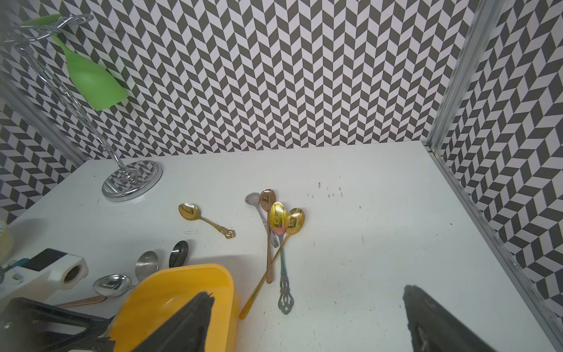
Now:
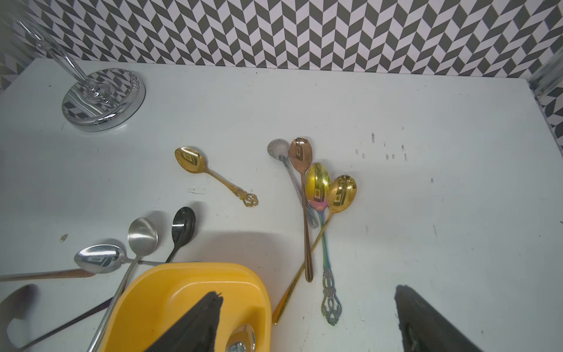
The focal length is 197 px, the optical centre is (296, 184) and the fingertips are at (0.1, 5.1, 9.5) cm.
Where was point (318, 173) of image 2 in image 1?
[277, 208]
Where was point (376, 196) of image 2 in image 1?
[321, 221]
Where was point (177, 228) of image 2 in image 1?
[175, 253]
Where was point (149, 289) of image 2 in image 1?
[148, 293]
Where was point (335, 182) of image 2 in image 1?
[289, 213]
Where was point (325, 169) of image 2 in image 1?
[282, 206]
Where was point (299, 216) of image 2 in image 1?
[264, 240]
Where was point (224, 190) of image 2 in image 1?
[211, 229]
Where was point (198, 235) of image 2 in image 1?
[188, 261]
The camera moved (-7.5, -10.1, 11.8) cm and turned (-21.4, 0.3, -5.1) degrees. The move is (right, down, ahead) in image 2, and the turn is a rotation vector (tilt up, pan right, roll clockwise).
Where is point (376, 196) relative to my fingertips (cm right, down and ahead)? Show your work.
Same point in image 1: (321, 221)
Lens distortion: small
With the camera's turn undone = (321, 221) rotated by (21.4, -0.3, 5.1) degrees = (320, 149)
Shift in x = 320 - 376 = -56 px
Pixels from centre = 320 - 296 = 24 px
Depth = (focal length × move right - pixels from centre × move ahead) / shift = (197 × (-7.5) - 24 × 11.8) / (-56) = (-1477.5 - 283.2) / (-56) = -1760.7 / (-56) = 31.4 cm
Right of the camera = (x - centre x) × depth / focal length = (376 - 296) × 31.4 / 197 = 12.8 cm
Down from the camera = (y - centre y) × depth / focal length = (196 - 184) × 31.4 / 197 = 1.9 cm
Offset = (right, down, depth) - fingertips = (12.8, 1.9, 31.4) - (0.1, 5.1, 9.5) = (12.7, -3.2, 21.9) cm
Between the fingers? no
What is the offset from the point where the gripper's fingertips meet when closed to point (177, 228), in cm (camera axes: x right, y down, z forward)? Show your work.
Same point in image 1: (175, 253)
Lens distortion: small
With the camera's turn undone = (175, 253) rotated by (21.4, -0.3, 5.1) degrees = (177, 167)
Shift in y = 167 - 228 = -61 px
Pixels from centre = 167 - 184 = -17 px
Depth = (focal length × move down - pixels from centre × move ahead) / shift = (197 × (-10.1) - (-17) × 11.8) / (-61) = (-1989.7 - (-200.6)) / (-61) = -1789.1 / (-61) = 29.3 cm
Right of the camera ≈ -17.8 cm
Down from the camera ≈ 6.2 cm
Offset = (right, down, depth) - fingertips = (-17.8, 6.2, 29.3) - (0.1, 5.1, 9.5) = (-17.9, 1.1, 19.8) cm
Between the fingers? no
